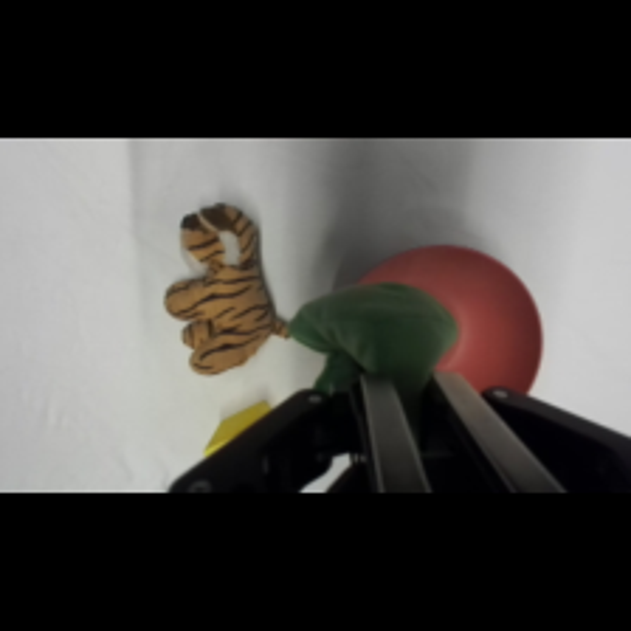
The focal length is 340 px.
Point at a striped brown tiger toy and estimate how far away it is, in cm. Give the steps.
Position in the image: (223, 291)
Edges: (195, 213), (239, 364)
Size in pixels = √((239 - 195)² + (364 - 213)²) = 157 px
Actual size ≈ 12.5 cm
Distance from the camera = focal length × actual size / size in pixels = 340 × 12.5 / 157 = 27.1 cm
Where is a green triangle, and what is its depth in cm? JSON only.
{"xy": [373, 330], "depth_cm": 13.0}
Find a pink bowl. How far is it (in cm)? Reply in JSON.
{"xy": [494, 308], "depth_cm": 29.1}
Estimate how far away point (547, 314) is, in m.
0.323
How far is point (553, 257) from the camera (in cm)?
31.2
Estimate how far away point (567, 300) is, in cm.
32.0
